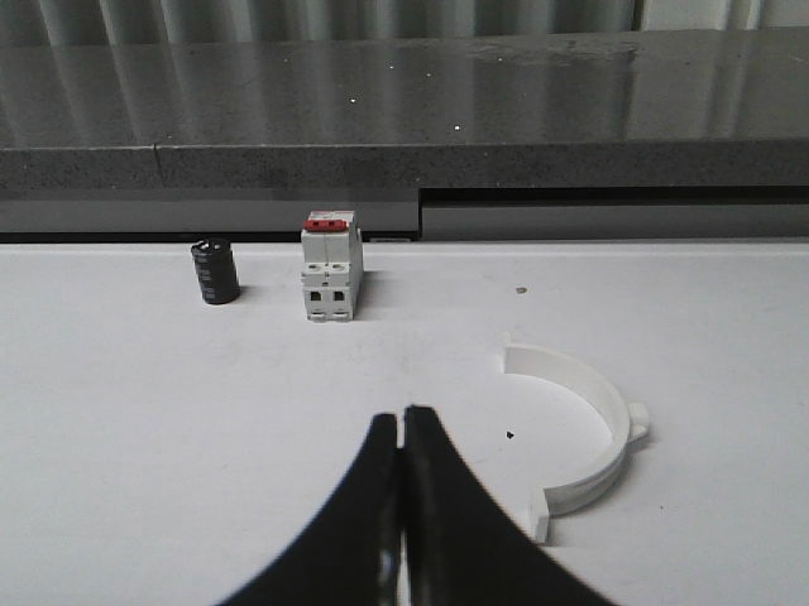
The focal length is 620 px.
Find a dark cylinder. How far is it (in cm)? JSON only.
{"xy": [211, 253], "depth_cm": 47.6}
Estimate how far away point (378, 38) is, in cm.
101.7
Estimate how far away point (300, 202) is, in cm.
56.1
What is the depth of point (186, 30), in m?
1.03
